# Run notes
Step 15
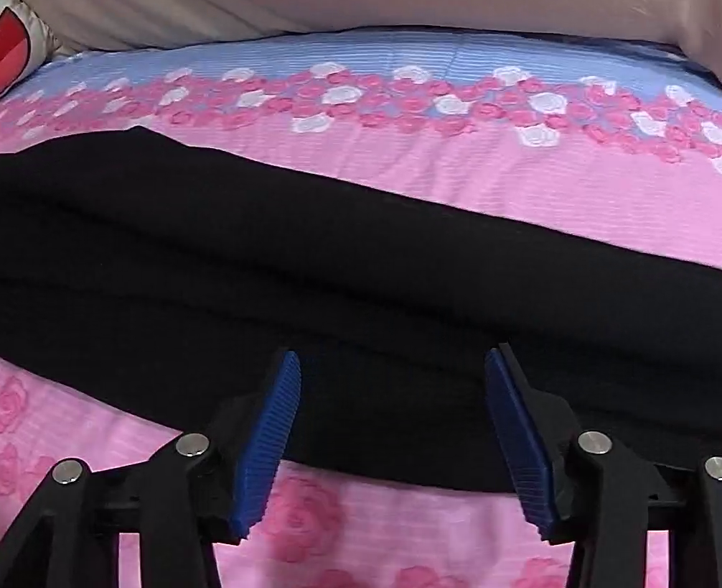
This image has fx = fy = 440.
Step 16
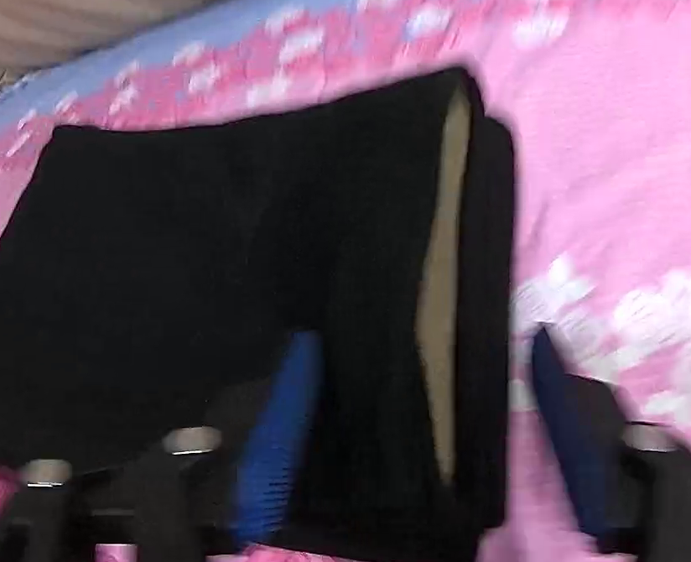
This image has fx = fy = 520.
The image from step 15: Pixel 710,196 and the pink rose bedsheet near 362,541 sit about 34.7 centimeters from each other.
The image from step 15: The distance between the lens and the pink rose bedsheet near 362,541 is 16.4 centimeters.
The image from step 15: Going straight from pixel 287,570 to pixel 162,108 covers 44.1 centimeters.
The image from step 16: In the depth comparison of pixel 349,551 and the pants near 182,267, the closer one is pixel 349,551.
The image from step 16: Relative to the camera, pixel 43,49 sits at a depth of 57.8 centimeters.
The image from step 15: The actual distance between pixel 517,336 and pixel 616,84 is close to 34.1 centimeters.
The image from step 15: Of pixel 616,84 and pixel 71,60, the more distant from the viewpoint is pixel 71,60.
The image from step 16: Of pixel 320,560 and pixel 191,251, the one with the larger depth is pixel 191,251.
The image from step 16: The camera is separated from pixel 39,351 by 26.3 centimeters.
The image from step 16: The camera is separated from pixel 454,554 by 13.8 centimeters.
